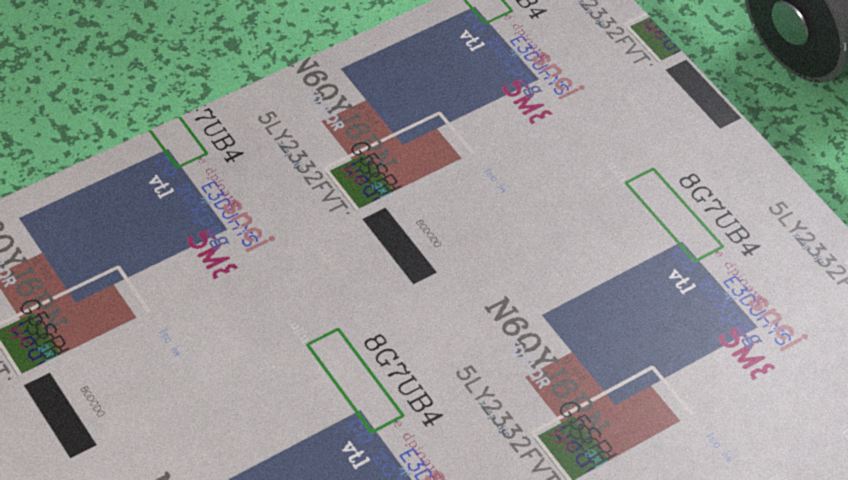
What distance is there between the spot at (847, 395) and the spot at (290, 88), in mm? Approximately 145 mm.
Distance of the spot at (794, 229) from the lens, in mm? That's 502 mm.
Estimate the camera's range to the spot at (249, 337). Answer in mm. Looks like 483 mm.
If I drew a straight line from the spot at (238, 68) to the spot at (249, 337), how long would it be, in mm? My estimate is 87 mm.
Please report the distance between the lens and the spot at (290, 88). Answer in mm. The spot at (290, 88) sits about 525 mm away.
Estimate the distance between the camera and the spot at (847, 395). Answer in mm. The camera is 476 mm from the spot at (847, 395).
